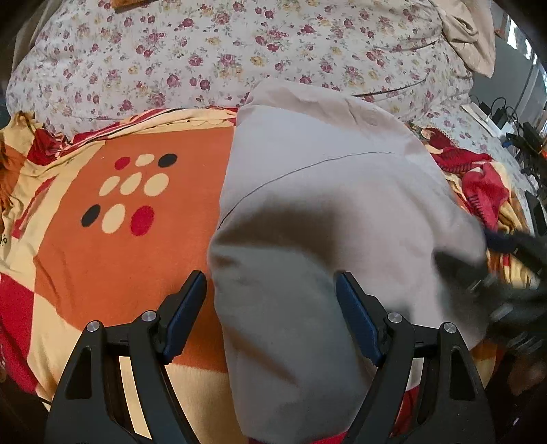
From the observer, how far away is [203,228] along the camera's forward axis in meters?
0.182

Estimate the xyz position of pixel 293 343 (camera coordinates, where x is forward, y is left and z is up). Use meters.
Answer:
(0.093, -0.011, -0.059)

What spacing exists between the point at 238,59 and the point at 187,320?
1.392ft

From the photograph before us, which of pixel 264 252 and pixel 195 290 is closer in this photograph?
pixel 195 290

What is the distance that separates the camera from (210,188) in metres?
0.216

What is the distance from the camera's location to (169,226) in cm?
17.9

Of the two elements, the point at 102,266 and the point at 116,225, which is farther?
the point at 116,225

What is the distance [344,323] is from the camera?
9.7 centimetres

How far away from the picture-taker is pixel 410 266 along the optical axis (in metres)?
0.111

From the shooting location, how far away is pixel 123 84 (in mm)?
283

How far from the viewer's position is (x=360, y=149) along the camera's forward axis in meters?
0.153

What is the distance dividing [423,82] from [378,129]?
1.462 ft

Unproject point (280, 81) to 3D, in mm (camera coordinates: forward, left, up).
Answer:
(194, -11, 158)

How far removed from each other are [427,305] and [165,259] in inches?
7.81

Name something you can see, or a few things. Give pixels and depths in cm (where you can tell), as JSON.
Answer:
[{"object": "blanket", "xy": [113, 266], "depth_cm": 14.6}, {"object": "floral quilt", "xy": [239, 51], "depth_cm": 30.2}, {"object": "beige cloth", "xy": [471, 37]}, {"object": "garment", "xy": [328, 212], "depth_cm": 12.2}]

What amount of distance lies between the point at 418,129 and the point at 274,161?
1.511 ft

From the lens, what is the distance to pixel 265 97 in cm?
18.8

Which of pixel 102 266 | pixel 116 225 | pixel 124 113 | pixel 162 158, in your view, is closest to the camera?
pixel 102 266
